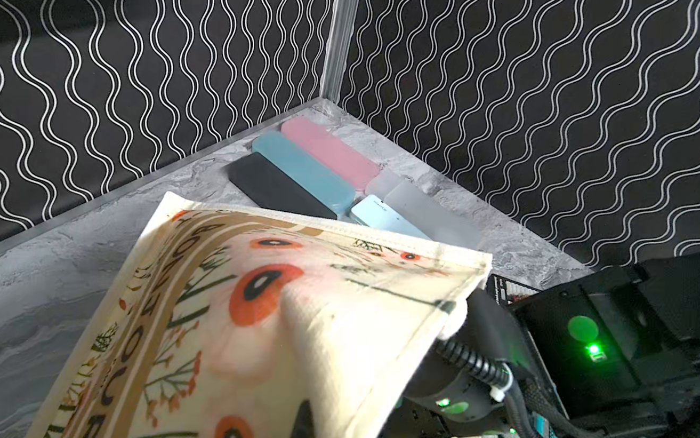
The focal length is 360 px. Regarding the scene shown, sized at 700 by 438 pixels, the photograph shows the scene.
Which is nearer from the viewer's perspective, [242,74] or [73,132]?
[73,132]

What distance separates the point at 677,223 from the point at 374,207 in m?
0.465

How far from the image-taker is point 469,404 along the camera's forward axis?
171mm

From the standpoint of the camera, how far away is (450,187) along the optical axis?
0.742 m

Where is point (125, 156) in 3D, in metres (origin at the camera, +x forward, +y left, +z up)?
(0.546, 0.355, 0.093)

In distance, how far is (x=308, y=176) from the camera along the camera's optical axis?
0.638m

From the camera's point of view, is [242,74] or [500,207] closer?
[242,74]

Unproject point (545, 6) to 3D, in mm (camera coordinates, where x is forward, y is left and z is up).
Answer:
(564, -297, 304)

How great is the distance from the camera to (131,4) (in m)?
0.448

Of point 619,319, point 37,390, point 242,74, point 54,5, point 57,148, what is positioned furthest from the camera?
point 242,74

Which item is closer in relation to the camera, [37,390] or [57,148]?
[37,390]

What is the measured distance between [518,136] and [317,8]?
46.0 cm

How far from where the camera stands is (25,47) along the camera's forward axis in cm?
38.2

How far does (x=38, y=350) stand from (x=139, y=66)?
14.29 inches

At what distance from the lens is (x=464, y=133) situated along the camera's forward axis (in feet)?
2.417

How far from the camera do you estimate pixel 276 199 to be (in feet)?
1.918

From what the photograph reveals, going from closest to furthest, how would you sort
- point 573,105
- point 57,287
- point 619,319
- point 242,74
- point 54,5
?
1. point 619,319
2. point 54,5
3. point 57,287
4. point 573,105
5. point 242,74

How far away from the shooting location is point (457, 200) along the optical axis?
0.718m

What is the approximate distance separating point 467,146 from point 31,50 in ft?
2.294

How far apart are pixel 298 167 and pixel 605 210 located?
1.759 ft

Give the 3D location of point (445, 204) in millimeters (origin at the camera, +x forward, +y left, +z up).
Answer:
(703, -182, 27)

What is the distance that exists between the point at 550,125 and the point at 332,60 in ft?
1.584

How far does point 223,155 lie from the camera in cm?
64.5
